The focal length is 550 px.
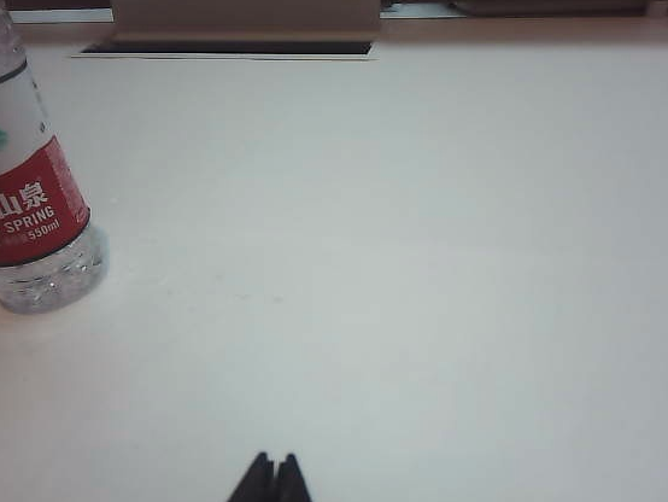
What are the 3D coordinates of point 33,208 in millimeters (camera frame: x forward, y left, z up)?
(276, 151, 21)

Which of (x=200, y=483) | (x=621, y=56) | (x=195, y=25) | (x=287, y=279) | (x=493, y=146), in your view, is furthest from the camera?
(x=195, y=25)

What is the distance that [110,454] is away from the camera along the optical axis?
0.757ft

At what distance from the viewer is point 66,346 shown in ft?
0.93

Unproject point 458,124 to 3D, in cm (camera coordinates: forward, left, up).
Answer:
(46.5, -10.5, 10.6)

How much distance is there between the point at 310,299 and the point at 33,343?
148 mm

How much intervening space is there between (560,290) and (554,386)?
6.8 cm

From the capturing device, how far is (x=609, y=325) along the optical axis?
271 mm

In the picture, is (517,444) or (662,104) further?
(662,104)

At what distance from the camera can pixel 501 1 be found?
69.2 centimetres

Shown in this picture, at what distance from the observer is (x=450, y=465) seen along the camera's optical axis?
216 millimetres

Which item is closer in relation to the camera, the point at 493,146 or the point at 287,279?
the point at 287,279

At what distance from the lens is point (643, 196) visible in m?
0.36

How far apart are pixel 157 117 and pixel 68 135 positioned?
0.08m

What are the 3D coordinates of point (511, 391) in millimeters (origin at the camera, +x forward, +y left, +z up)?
(242, -79, -62)

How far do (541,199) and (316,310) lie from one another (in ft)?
0.57

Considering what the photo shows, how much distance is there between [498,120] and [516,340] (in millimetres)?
257

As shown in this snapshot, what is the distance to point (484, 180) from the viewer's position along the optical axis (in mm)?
389

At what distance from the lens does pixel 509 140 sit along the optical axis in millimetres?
434

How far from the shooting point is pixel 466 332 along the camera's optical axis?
0.894 ft

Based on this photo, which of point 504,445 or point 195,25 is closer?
point 504,445

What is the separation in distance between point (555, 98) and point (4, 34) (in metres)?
0.42

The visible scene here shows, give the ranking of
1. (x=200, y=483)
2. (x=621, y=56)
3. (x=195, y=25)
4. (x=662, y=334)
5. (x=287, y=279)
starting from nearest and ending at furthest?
(x=200, y=483) → (x=662, y=334) → (x=287, y=279) → (x=621, y=56) → (x=195, y=25)
